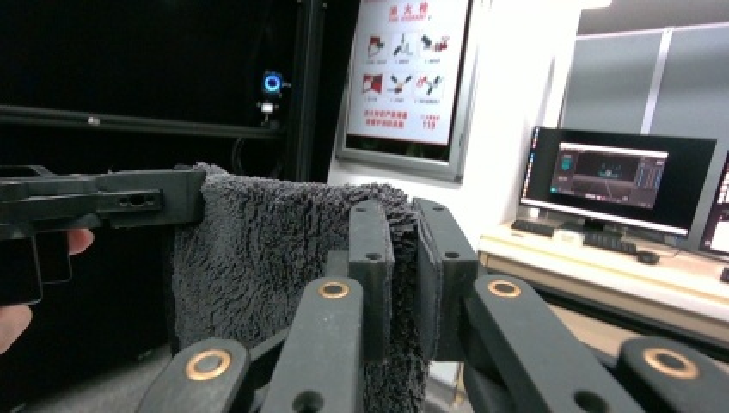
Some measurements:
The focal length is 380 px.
> Are the camera and the towel @ (x=258, y=258) separated by more than 0.09 m?
yes
> Depth estimate for pixel (x=110, y=133), please. Report lengths in m.
Depth: 1.13 m.
> Which has the lower depth value, pixel (x=42, y=264) or pixel (x=387, y=129)?
Pixel (x=42, y=264) is nearer.
> Depth estimate for pixel (x=91, y=138), please. Report lengths in m.
Somewhere near 1.10 m.
> Please determine how far apart pixel (x=110, y=133) and the towel @ (x=258, y=258) are. Report lengths in m.
I get 1.24 m.
> Distance between pixel (x=594, y=69) and pixel (x=576, y=109) please
Report lengths in m.
Roughly 0.18 m.
> Say which is more distant from the camera: pixel (x=594, y=69) or pixel (x=126, y=338).
Pixel (x=594, y=69) is farther.
